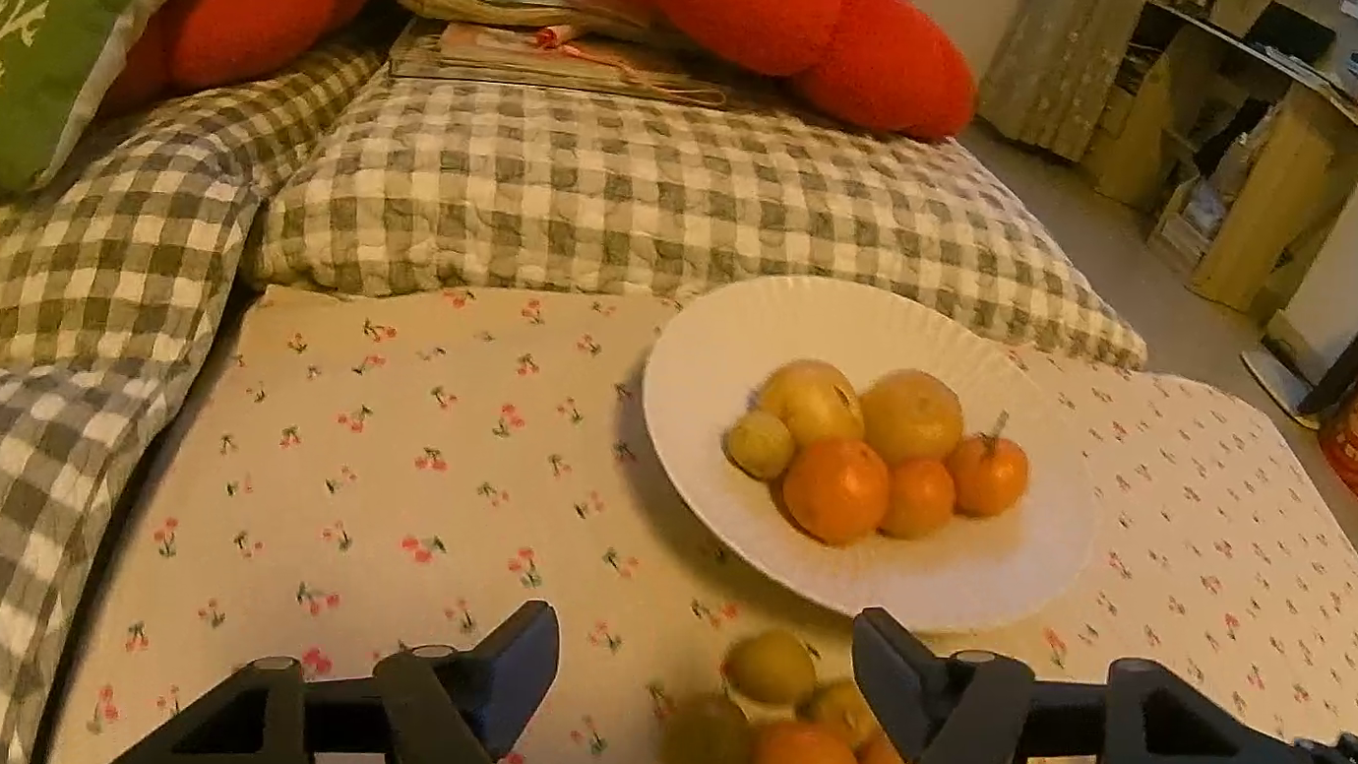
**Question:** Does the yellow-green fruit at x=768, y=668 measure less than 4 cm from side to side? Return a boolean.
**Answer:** true

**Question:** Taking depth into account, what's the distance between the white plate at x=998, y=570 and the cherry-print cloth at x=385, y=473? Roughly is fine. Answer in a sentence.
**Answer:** They're about 26 cm apart.

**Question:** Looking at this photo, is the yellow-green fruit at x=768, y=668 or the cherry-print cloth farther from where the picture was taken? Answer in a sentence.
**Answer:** The cherry-print cloth is farther.

